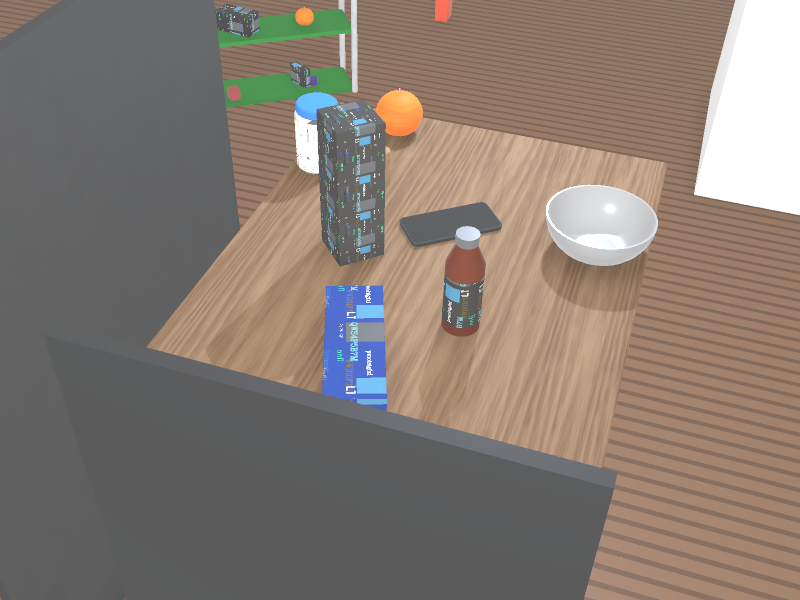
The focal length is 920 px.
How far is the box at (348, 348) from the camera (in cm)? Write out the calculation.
True size ≈ 7.0 cm
Edge pixels: (324, 348), (384, 348)
Size in the image = 384 − 324 = 60 px
Distance = focal length × true size / size in the image = 920 × 7.0 / 60 = 107.3 cm
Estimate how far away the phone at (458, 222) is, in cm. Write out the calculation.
True size ≈ 14.4 cm
Edge pixels: (405, 233), (495, 215)
Size in the image = √((495 − 405)² + (233 − 215)²) = 92 px
Distance = focal length × true size / size in the image = 920 × 14.4 / 92 = 144.0 cm
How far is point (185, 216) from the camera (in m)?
1.71
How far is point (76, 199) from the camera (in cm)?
137.4
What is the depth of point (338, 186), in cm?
121.7
